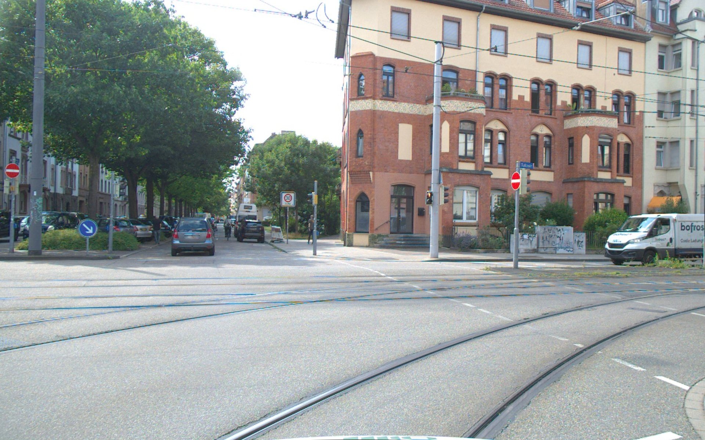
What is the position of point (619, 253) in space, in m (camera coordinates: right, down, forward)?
(11.21, 1.53, 25.41)

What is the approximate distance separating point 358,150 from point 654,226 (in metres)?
16.3

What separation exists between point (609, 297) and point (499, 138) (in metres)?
27.0

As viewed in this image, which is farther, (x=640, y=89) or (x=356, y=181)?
(x=640, y=89)

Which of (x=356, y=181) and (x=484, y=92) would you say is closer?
(x=356, y=181)

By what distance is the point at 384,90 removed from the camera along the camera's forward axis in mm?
35169

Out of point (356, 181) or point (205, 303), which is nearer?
point (205, 303)

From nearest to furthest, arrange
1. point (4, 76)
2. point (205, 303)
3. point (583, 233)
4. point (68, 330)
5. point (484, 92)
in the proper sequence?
point (68, 330), point (205, 303), point (4, 76), point (583, 233), point (484, 92)

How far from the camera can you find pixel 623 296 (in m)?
12.9

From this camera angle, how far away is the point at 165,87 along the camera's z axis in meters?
27.3

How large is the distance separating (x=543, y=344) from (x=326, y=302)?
15.2ft

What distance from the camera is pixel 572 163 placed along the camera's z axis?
3948 centimetres

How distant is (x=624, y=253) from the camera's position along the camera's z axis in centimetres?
2543

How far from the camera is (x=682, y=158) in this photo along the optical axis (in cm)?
4243

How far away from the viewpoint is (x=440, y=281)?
1552 cm

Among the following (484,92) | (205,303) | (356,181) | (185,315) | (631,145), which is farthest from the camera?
(631,145)

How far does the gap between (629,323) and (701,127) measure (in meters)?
40.2

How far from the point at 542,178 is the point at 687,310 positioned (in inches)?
1149

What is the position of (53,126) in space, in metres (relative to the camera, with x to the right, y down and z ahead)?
(-12.82, -3.63, 24.96)

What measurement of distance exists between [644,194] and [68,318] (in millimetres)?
42220

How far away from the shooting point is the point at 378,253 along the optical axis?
2902 cm

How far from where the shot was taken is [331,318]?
9185 millimetres

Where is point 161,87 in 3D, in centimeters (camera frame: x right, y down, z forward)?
(-910, -570, 2737)
